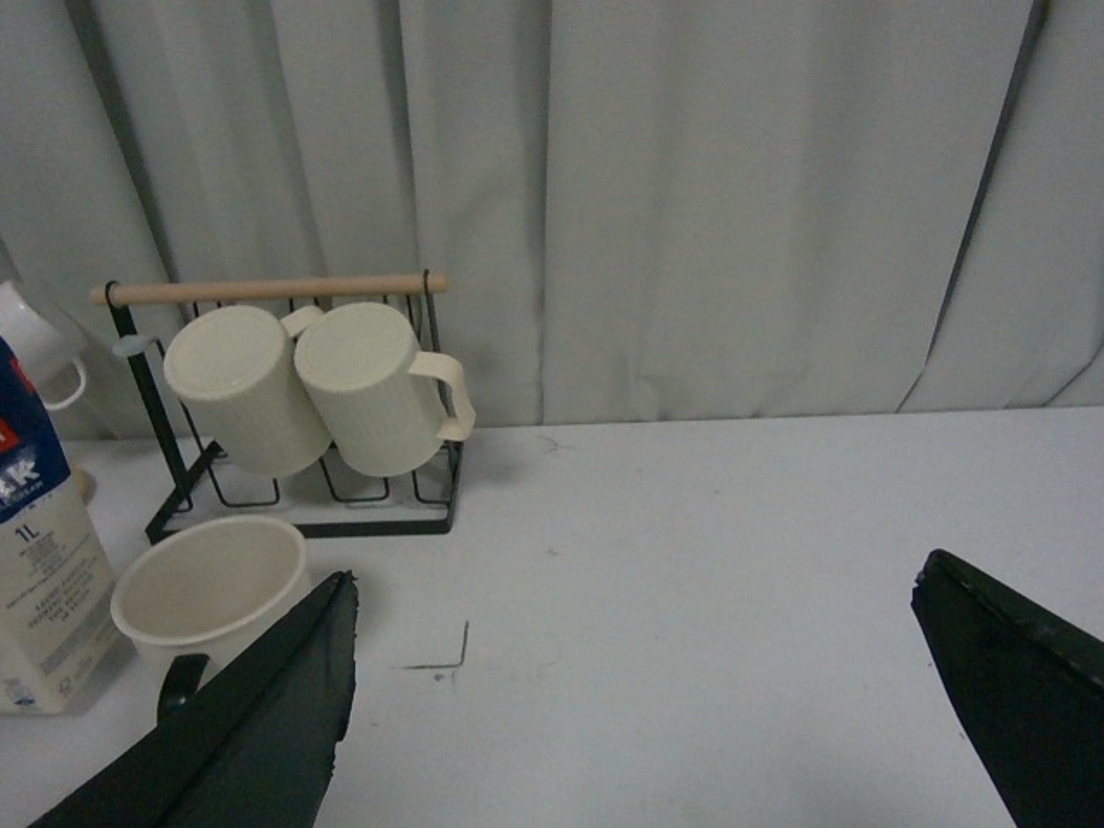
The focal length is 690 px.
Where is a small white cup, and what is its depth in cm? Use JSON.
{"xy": [204, 594], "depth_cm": 39.4}
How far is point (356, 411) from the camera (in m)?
0.417
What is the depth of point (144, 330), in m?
0.513
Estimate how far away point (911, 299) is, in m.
0.543
